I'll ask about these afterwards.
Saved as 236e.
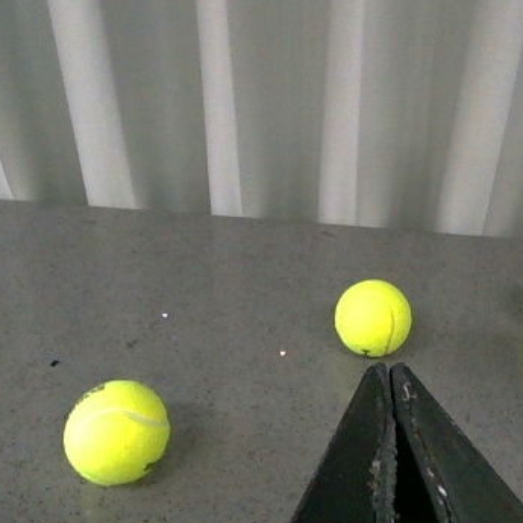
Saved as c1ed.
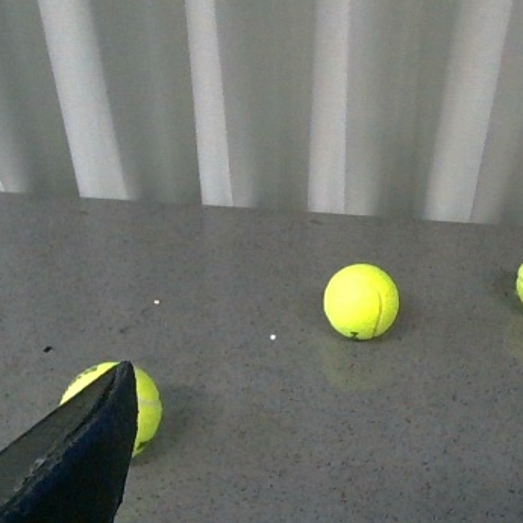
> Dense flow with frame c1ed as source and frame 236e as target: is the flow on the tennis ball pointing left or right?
left
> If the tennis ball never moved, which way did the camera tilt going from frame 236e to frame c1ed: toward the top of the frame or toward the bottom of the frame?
toward the bottom of the frame
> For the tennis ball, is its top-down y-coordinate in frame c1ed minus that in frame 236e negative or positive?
negative
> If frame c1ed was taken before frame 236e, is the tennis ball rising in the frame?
no
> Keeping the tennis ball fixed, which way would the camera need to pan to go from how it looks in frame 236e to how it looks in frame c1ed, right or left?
left
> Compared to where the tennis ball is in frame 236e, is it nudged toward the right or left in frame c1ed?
right
